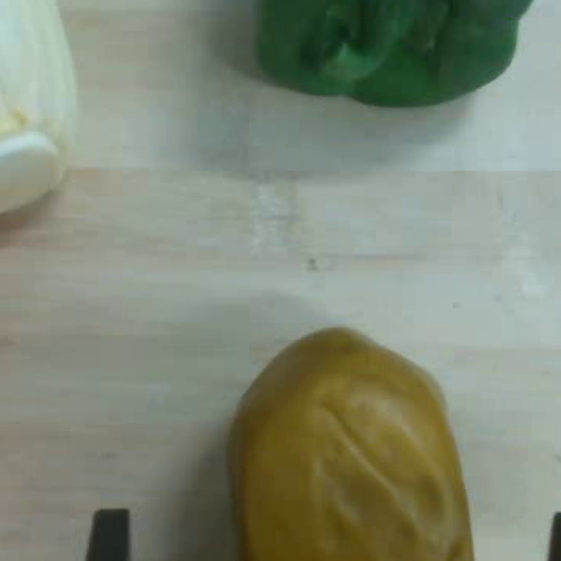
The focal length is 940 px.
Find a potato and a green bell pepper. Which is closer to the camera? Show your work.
Potato: pixel (348, 486), depth ≈ 19.4 cm
Green bell pepper: pixel (383, 47), depth ≈ 23.1 cm
Depths: 19.4 < 23.1
Answer: potato
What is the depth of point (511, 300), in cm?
24.6
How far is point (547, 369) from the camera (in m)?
0.242
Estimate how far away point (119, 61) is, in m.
0.263
